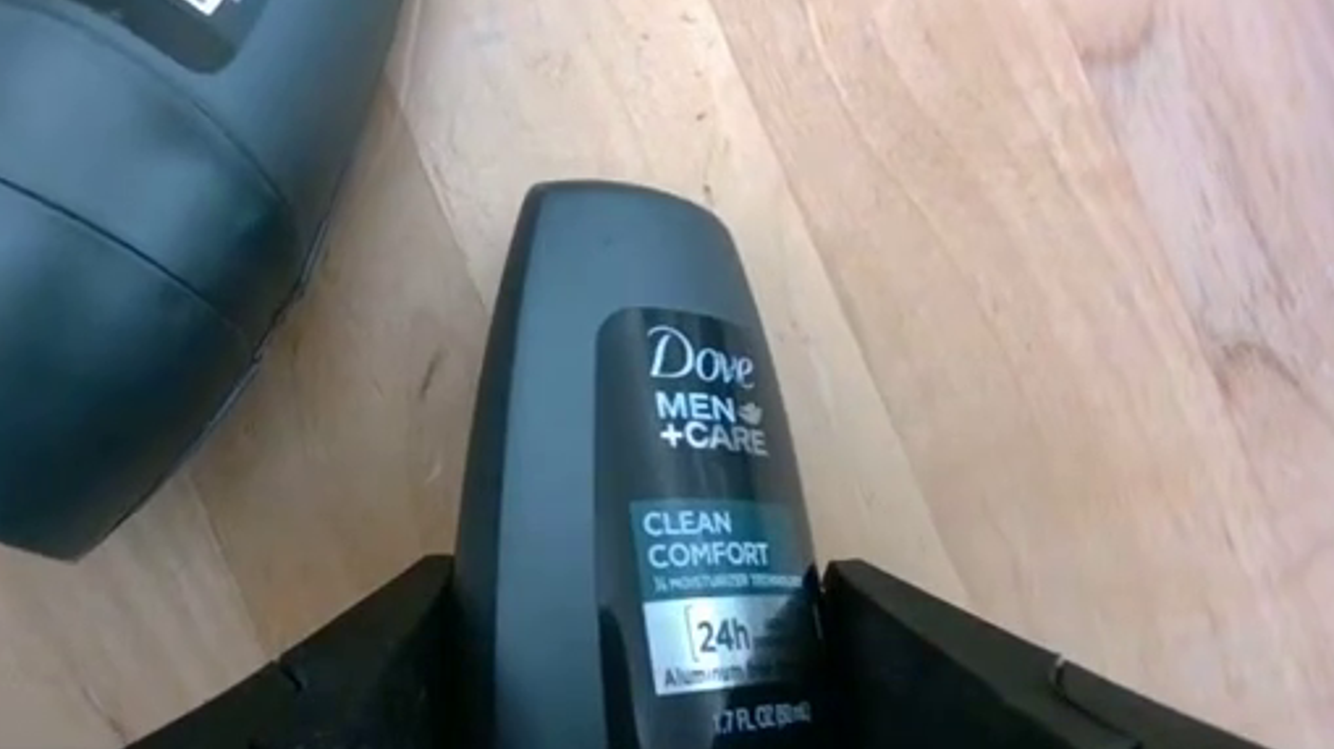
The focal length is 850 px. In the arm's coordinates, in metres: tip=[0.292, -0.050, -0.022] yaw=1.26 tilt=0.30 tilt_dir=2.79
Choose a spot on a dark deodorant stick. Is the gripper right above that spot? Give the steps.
Dark deodorant stick: at (622, 546)
Spot straight below the gripper: (632, 589)
Gap right in the image ≈ -0.004 m
Gap up in the image ≈ 0.009 m
Image right, in the arm's axes = (cos(yaw), sin(yaw)) = (cos(1.26), sin(1.26)) = (0.306, 0.952)
Image up, in the arm's axes = (-sin(yaw), cos(yaw)) = (-0.952, 0.306)
Move = gap right × image right + gap up × image up = -0.004 × (0.306, 0.952) + 0.009 × (-0.952, 0.306) = (-0.010, -0.001) m
Goal = tip + move = (0.292, -0.050) + (-0.010, -0.001) = (0.282, -0.051) m
Distance to move = √((-0.010)² + (-0.001)²) = 0.010 m
Lined up (within 0.02 m)? 0.010 < 0.02, so yes
